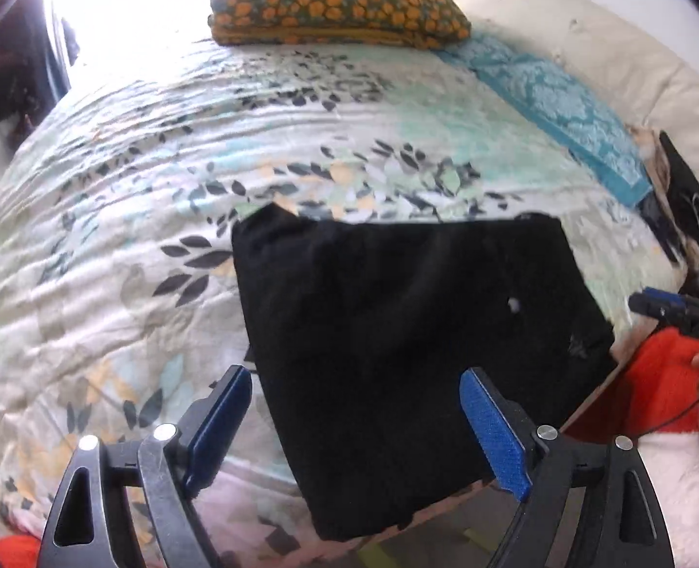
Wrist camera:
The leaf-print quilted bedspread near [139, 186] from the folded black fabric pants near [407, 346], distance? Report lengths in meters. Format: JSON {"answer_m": 0.368}
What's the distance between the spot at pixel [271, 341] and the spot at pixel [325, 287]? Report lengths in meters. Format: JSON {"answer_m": 0.050}
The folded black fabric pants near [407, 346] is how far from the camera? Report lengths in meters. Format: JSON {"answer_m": 0.180}
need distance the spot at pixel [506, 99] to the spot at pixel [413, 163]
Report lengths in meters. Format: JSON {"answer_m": 0.642}
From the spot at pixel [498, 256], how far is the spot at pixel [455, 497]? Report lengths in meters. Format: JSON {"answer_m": 0.200}
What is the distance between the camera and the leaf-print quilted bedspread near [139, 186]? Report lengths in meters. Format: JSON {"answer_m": 0.302}
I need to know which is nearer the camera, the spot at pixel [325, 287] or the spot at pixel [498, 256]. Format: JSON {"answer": "spot at pixel [325, 287]"}
